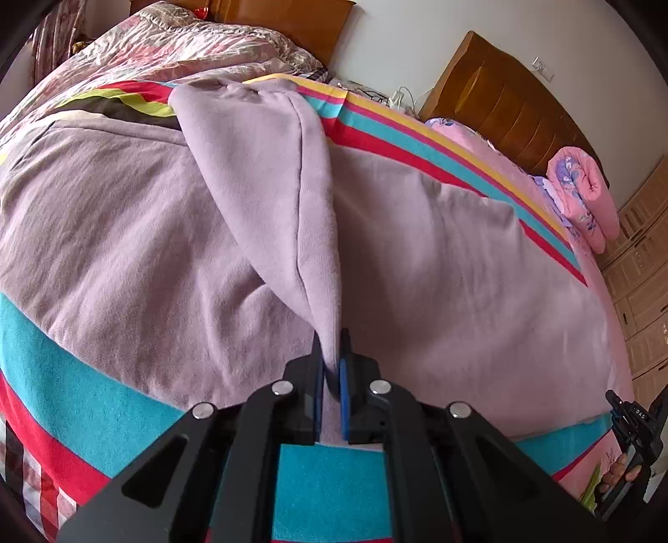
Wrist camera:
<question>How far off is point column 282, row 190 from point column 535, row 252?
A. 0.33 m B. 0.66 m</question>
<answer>A</answer>
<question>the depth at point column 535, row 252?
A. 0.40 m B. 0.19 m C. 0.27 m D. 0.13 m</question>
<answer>C</answer>
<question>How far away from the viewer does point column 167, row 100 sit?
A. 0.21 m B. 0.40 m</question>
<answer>A</answer>
